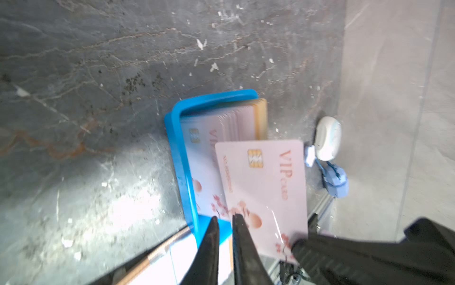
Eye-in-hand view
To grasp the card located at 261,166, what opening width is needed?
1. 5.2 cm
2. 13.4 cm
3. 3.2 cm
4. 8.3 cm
1.
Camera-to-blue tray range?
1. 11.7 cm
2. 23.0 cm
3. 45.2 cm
1.
